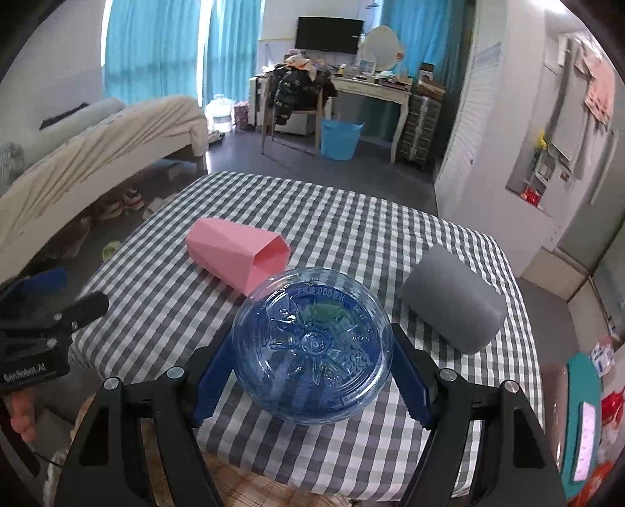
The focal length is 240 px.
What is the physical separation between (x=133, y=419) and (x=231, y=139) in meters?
2.644

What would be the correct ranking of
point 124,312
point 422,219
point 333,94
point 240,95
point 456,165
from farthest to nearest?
1. point 240,95
2. point 333,94
3. point 456,165
4. point 422,219
5. point 124,312

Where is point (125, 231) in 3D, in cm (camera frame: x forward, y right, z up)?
(102.8, -103.1, 17.1)

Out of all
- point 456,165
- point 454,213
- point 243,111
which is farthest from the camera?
point 243,111

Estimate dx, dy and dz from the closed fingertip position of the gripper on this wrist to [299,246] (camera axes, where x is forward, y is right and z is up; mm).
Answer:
(166, -17, 56)

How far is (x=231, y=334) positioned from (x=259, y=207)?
280 mm

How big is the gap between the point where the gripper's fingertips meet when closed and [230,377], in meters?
0.100

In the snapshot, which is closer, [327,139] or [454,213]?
[454,213]

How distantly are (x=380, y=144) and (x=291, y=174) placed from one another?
1333 millimetres

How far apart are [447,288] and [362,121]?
2637mm

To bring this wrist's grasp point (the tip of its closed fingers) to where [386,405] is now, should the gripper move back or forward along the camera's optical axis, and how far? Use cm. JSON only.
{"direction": "forward", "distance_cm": 3.9}

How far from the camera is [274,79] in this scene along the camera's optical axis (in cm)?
134.4

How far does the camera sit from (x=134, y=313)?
19.8 cm

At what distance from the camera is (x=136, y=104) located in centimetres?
112.2

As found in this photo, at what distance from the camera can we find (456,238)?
1.130ft

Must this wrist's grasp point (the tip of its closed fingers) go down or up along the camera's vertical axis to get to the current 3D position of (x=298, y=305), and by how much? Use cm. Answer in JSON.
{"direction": "up", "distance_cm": 1.9}

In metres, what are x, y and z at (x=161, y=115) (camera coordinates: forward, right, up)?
(1.015, -0.888, 0.870)

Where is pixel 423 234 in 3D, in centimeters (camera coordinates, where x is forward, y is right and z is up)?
(33.9, 17.0, 4.3)

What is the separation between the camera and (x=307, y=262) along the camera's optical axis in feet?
0.908

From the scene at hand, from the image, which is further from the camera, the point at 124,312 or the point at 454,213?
the point at 454,213

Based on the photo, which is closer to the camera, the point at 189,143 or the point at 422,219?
the point at 422,219

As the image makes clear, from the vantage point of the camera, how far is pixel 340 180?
1.626 meters

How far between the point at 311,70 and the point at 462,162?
1148mm

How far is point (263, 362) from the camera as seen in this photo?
0.287 feet

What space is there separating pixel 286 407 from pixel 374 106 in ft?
8.857

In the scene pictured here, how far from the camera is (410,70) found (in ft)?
5.464

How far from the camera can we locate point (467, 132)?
1060 millimetres
